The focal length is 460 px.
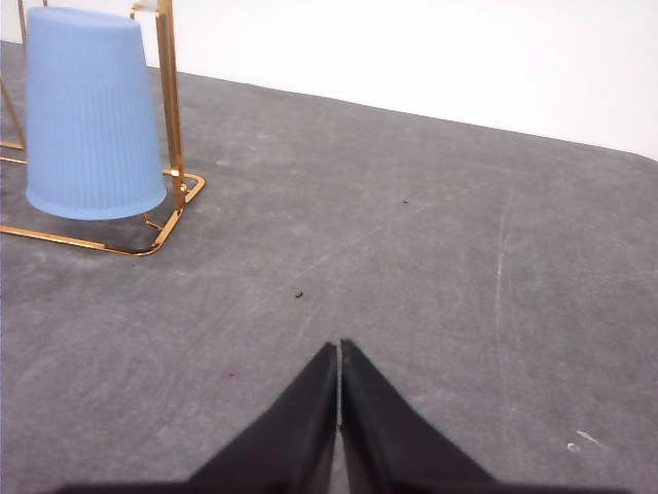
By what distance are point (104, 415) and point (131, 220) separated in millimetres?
175

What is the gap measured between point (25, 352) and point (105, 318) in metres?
0.042

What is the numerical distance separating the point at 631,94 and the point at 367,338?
0.559 meters

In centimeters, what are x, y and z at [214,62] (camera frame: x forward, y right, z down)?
(68.1, -18.0, -26.8)

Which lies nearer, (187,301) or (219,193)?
(187,301)

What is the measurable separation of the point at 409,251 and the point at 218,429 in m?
0.210

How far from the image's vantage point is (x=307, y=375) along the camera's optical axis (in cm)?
10.2

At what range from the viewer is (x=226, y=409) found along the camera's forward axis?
23.4cm

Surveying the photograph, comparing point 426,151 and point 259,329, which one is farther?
point 426,151

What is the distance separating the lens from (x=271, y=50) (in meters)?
0.660

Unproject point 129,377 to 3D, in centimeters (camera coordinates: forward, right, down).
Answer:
(24.2, -10.8, 6.8)

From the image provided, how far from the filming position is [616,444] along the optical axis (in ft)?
0.819

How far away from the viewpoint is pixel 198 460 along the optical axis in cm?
21.1

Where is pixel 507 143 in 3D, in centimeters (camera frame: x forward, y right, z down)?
(63.2, 23.0, -13.9)

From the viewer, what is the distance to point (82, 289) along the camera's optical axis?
0.950 ft

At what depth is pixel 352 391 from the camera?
0.094 meters

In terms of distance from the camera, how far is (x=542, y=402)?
26.7 cm

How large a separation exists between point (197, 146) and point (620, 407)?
0.427 metres

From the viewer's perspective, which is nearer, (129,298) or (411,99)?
(129,298)

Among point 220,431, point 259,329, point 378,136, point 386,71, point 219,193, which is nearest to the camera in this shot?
point 220,431

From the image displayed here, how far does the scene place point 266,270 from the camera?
1.089 feet

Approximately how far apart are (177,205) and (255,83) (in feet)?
1.242

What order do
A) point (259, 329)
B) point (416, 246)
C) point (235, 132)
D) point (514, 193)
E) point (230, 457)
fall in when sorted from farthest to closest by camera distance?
point (235, 132) > point (514, 193) > point (416, 246) > point (259, 329) > point (230, 457)
